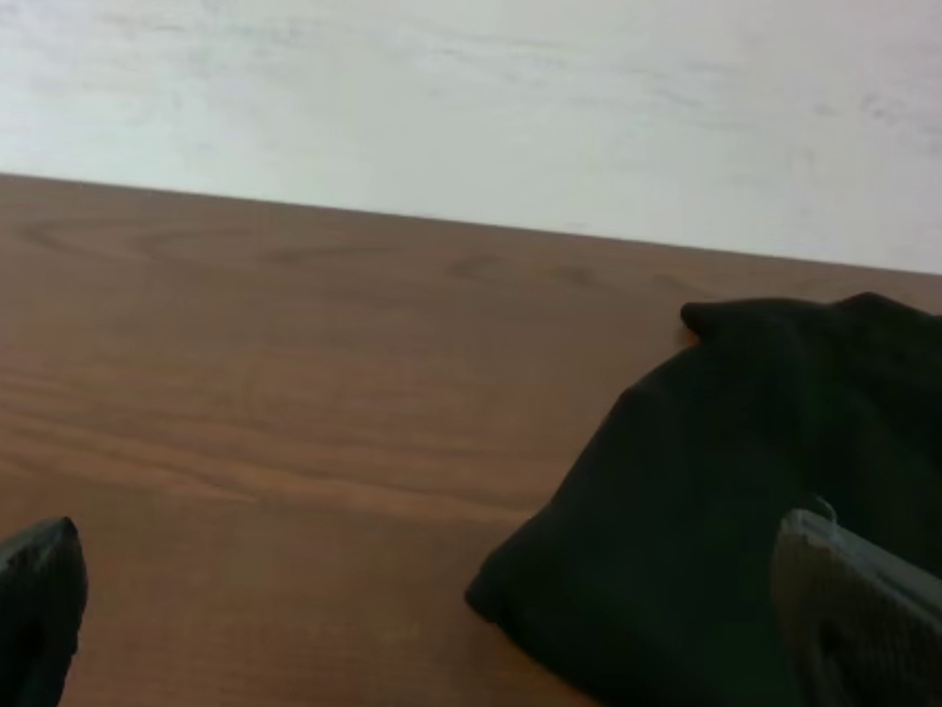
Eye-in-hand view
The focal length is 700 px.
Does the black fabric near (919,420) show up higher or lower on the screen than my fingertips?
higher
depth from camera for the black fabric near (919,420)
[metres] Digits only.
0.398
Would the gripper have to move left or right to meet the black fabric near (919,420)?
right
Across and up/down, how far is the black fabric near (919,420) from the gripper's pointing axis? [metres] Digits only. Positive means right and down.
0.284, 0.148
